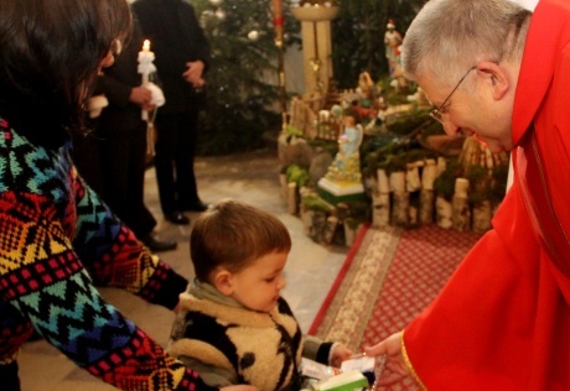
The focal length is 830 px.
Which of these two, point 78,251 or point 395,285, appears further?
point 395,285

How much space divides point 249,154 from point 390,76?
6.26 feet

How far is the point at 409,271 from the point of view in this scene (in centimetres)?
476

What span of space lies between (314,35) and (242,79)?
0.90 meters

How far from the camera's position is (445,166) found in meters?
5.52

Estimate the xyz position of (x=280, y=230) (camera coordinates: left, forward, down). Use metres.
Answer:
(0.01, 1.89, 0.08)

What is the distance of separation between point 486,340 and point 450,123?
686 mm

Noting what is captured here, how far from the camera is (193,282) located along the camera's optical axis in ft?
6.34

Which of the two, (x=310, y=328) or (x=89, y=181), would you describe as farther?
(x=89, y=181)

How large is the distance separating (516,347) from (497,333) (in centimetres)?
6

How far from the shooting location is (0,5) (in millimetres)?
1384

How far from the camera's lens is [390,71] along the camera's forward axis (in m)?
7.57

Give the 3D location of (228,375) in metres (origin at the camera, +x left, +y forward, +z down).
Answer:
(0.13, 1.83, 0.40)

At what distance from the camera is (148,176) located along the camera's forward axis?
798 centimetres

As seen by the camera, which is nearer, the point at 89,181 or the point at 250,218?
the point at 250,218

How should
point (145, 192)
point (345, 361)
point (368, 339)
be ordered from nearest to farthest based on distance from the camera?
point (345, 361)
point (368, 339)
point (145, 192)

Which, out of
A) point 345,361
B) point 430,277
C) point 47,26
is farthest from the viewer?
point 430,277

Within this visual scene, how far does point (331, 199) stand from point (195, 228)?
381 cm

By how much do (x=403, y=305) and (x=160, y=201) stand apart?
8.29 feet

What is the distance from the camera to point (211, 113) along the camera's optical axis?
8.70 metres

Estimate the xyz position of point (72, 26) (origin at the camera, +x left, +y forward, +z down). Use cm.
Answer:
(36, 139, -28)

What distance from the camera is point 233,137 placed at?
878 centimetres

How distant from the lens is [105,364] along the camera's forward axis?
1473 mm
